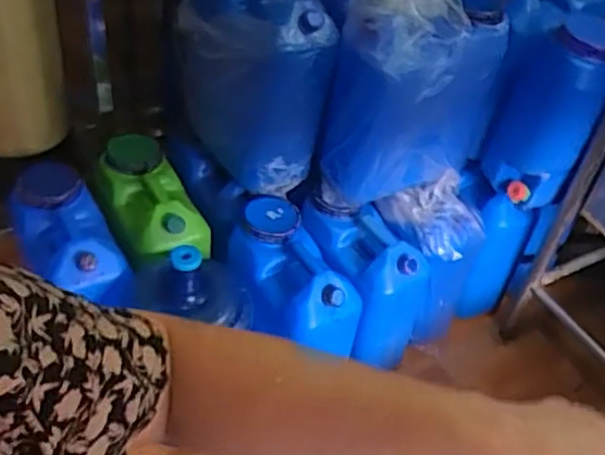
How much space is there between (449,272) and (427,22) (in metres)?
0.58

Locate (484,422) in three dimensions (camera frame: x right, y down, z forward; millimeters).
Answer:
(104, 111, 387)

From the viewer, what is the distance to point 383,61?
1312 mm

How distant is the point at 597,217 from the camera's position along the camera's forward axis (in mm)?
1538

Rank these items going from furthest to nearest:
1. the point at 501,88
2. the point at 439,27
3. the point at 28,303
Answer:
the point at 501,88
the point at 439,27
the point at 28,303

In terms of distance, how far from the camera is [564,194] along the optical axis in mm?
1553

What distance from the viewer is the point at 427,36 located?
1.32m

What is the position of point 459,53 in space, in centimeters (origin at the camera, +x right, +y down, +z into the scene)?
(31.4, -34.7, 136.7)

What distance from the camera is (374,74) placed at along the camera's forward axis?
4.343ft

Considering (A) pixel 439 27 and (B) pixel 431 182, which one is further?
(B) pixel 431 182

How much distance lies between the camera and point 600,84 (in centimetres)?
133.8

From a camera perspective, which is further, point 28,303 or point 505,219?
point 505,219

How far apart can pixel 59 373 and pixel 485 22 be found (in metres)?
1.25

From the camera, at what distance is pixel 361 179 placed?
1518 millimetres

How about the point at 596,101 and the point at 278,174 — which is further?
the point at 278,174

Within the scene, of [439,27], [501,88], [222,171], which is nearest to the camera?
[439,27]

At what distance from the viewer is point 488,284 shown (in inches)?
75.57

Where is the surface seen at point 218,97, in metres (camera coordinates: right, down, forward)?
(-0.178, -0.275, 1.472)

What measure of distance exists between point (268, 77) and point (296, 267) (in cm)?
40.8

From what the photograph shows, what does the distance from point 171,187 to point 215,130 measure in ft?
0.61

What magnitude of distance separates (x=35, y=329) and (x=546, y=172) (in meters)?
1.38

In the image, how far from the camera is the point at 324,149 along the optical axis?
151.9cm

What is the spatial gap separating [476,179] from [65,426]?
5.106 ft
